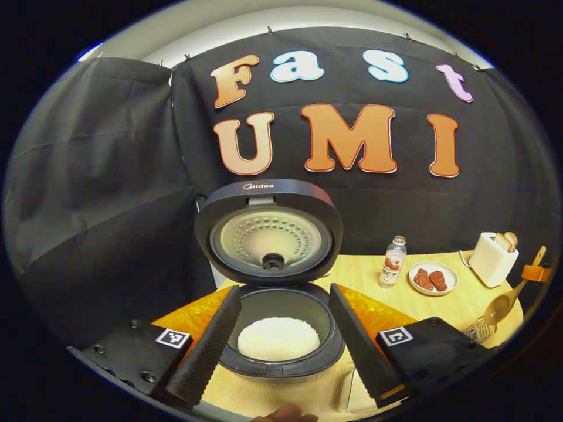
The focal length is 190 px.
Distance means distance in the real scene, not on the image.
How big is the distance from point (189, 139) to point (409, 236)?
3.955 feet

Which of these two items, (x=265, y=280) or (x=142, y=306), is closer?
(x=265, y=280)

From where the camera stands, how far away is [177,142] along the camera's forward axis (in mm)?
860

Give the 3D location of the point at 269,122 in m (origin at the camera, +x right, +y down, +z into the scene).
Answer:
(-0.050, -0.423, 0.704)

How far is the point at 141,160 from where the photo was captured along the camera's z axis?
63.4cm

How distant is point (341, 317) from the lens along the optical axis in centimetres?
10.5

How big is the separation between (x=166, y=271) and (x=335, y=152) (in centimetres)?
99.6

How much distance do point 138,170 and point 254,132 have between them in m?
0.551

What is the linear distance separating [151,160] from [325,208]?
85.3 cm

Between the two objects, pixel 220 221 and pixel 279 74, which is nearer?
pixel 220 221

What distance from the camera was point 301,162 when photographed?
71.7 cm

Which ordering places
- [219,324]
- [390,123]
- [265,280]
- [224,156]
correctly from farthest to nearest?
[224,156] → [390,123] → [265,280] → [219,324]

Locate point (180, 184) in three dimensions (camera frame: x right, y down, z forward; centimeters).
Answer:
(-53.1, -16.1, 87.5)

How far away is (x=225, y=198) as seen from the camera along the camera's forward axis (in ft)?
0.695

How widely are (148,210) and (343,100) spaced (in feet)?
3.125

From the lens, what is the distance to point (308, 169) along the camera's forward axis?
27.97 inches

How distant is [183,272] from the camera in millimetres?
910

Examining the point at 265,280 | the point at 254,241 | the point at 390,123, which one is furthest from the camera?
the point at 390,123

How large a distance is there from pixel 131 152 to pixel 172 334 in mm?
859

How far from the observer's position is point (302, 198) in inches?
8.32

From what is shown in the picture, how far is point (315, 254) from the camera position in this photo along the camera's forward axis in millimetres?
308

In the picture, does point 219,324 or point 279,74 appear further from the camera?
point 279,74

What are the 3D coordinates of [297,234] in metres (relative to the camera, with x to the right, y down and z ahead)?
(0.024, 0.041, 0.278)
